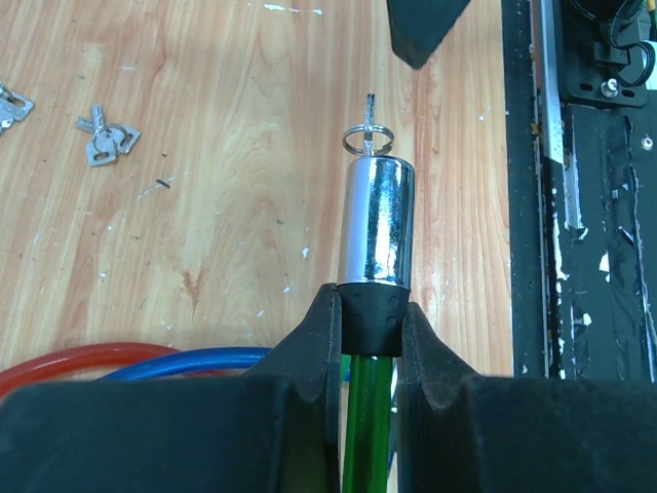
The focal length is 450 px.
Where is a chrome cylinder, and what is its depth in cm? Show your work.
Pixel: (380, 180)
Edges: (374, 282), (383, 156)
Span in the image = √((383 - 374)² + (282 - 156)²) = 126 px
Real span ≈ 3.7 cm
Depth = focal length × real span / span in the image = 450 × 3.7 / 126 = 13.2 cm
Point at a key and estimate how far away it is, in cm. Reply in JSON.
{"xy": [14, 107], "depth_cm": 27.8}
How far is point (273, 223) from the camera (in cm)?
28.4
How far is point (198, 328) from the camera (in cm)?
26.1
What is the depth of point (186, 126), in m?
0.294
